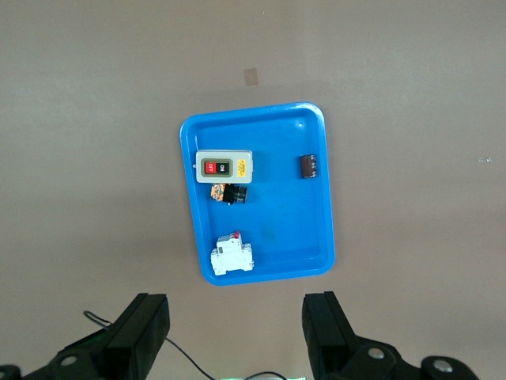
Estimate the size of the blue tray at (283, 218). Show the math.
Physical span ≈ 32.6 cm
Edges: (249, 109), (269, 279)
Span in pixels = √((269 − 249)² + (279 − 109)²) = 171 px
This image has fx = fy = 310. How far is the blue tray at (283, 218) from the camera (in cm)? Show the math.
Depth = focal length × physical span / span in pixels = 310 × 32.6 / 171 = 59.1 cm
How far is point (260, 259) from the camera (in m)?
0.63
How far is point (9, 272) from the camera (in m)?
0.64
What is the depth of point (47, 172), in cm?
59.5
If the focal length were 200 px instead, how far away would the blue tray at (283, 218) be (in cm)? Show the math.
Depth = focal length × physical span / span in pixels = 200 × 32.6 / 171 = 38.1 cm
